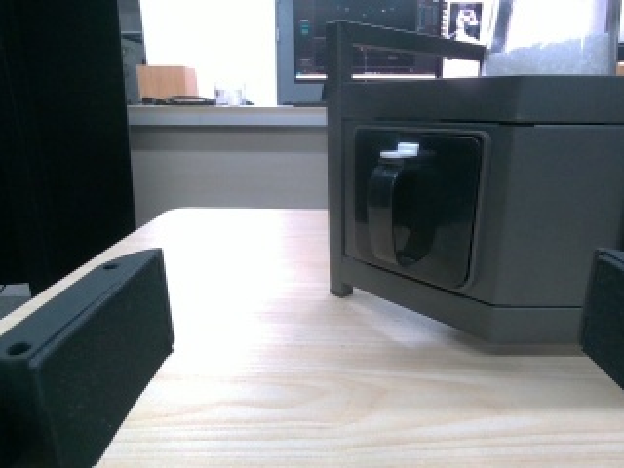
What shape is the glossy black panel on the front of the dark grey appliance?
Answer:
A rectangle with rounded corners
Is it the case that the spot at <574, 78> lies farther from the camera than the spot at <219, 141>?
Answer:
Nope
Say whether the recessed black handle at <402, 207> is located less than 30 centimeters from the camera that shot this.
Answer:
Yep
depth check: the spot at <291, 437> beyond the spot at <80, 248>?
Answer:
Nope
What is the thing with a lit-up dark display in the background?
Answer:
A computer monitor
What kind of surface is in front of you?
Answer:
A light wood-grain tabletop
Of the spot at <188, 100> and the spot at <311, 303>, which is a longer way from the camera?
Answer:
The spot at <188, 100>
